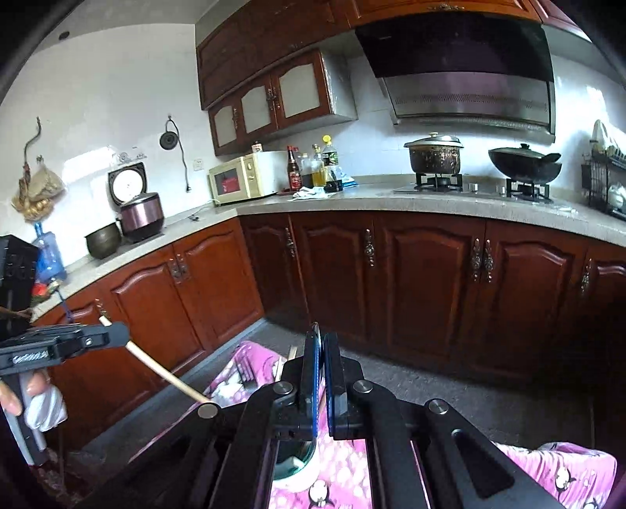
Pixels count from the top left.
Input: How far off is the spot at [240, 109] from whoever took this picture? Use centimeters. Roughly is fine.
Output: 128 centimeters
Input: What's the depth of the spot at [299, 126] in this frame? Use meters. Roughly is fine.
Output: 1.21 meters
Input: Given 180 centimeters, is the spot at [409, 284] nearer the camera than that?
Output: Yes
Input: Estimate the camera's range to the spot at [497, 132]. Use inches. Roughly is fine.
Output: 30 inches
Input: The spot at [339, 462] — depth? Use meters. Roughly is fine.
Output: 0.30 meters
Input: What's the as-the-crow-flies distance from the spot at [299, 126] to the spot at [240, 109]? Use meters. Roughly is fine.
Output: 0.49 meters
